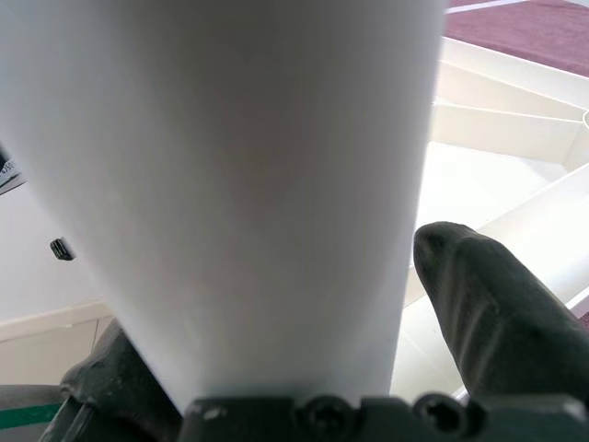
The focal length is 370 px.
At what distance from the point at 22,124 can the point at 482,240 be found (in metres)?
0.086

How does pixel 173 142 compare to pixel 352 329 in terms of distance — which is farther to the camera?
pixel 352 329

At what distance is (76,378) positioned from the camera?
6.5 centimetres

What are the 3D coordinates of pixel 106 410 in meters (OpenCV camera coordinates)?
(-0.032, 0.032, 0.062)

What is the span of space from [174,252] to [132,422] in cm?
3.3

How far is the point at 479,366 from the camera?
0.232 ft

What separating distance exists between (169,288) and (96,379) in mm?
22

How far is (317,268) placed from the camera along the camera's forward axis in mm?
60

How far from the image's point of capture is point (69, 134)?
5.3cm

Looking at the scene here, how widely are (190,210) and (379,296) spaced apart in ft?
0.129

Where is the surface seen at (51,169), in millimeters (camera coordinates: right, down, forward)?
(-38, -7, 58)

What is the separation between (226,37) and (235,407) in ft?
0.165

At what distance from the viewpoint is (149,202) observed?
0.178ft

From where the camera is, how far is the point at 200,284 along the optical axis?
6.0cm

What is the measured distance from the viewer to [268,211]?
0.054 m

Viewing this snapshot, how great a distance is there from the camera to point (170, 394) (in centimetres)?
7.5

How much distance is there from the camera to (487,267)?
73mm

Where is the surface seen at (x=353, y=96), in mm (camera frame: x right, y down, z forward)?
(8, -16, 50)

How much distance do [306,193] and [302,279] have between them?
1.5 cm
